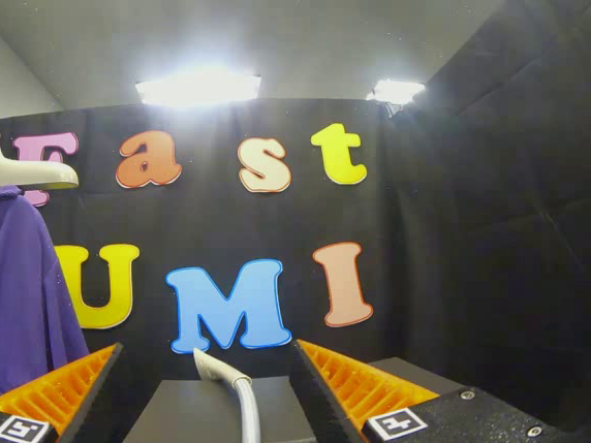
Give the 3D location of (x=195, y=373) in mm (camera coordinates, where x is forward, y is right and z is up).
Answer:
(854, -256, -507)

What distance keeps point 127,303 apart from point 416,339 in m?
0.87

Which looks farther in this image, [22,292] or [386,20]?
[386,20]

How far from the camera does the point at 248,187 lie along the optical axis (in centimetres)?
107.2

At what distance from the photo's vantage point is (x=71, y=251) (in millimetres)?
870

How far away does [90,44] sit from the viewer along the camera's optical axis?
1989 millimetres

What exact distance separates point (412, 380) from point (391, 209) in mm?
666

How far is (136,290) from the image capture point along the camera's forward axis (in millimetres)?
892

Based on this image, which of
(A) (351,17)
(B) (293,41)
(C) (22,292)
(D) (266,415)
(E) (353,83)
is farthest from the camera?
(E) (353,83)

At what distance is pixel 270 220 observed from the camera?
3.435ft

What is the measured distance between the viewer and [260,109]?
47.24 inches

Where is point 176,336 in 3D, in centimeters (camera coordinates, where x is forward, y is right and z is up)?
(87.8, -32.2, -38.5)

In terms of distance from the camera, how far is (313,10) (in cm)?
206.1

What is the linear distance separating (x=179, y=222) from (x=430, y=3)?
262.2 centimetres

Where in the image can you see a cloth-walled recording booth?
[525, 211]

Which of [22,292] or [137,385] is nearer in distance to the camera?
[22,292]

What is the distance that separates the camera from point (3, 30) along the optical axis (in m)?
1.42

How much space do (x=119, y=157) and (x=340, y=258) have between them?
82.2cm
